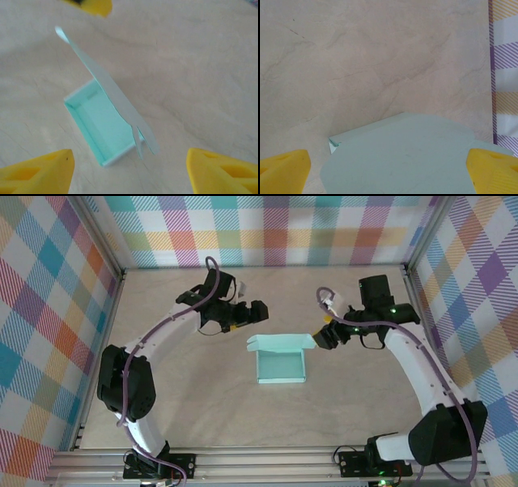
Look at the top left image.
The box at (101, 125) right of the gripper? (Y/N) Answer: N.
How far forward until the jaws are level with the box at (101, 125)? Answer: 20.1 centimeters in the pointing direction.
